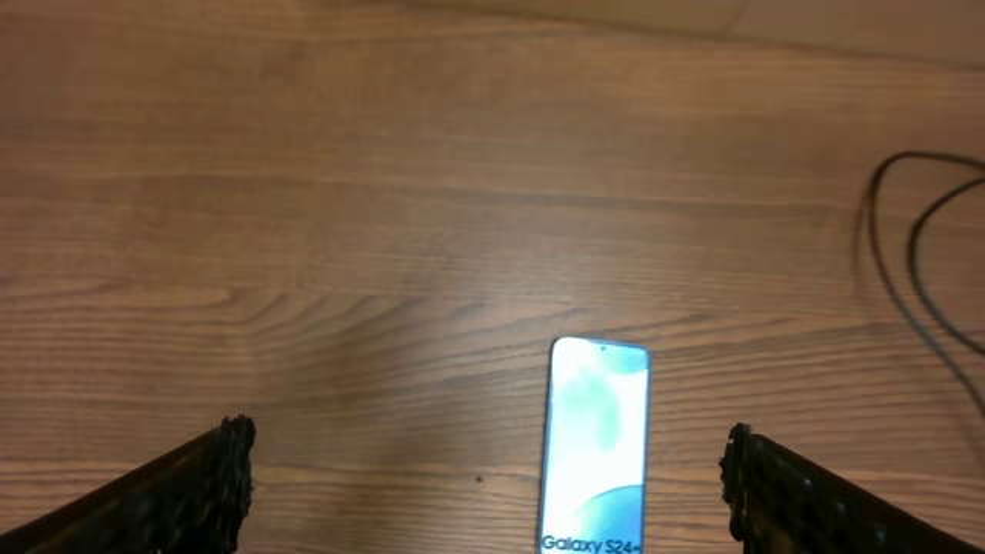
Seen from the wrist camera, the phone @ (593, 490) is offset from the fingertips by 7.1 cm right.
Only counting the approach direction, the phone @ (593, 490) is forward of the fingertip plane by 18.3 cm.
